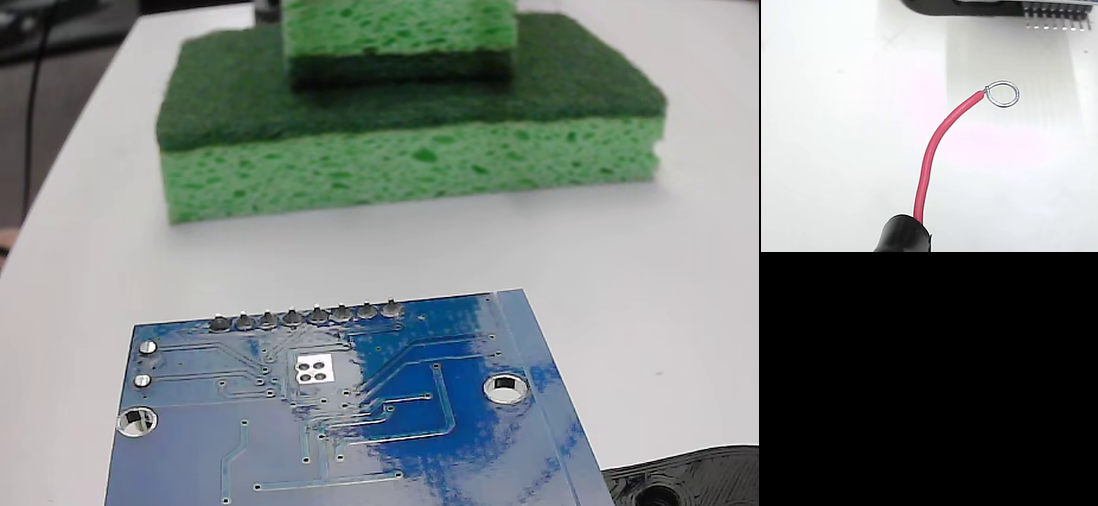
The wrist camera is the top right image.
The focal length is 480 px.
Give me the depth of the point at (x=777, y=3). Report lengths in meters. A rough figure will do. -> 0.37 meters.
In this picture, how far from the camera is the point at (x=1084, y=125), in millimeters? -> 289 millimeters.
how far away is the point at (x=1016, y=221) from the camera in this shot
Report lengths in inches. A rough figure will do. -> 10 inches.
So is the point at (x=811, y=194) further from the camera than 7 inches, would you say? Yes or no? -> Yes.
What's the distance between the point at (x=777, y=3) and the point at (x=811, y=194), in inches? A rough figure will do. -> 7 inches.
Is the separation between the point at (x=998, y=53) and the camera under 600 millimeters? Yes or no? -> Yes.
